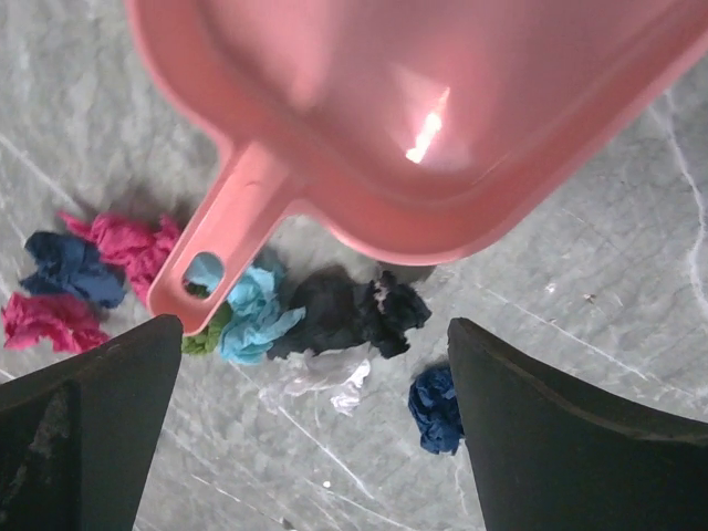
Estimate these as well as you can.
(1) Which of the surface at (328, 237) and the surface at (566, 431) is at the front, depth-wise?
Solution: the surface at (566, 431)
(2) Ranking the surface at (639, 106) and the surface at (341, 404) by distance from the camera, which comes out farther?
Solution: the surface at (341, 404)
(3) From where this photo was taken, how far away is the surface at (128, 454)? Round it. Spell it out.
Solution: eleven centimetres
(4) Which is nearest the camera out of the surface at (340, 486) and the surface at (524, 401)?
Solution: the surface at (524, 401)
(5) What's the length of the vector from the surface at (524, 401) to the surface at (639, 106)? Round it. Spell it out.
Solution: nine centimetres
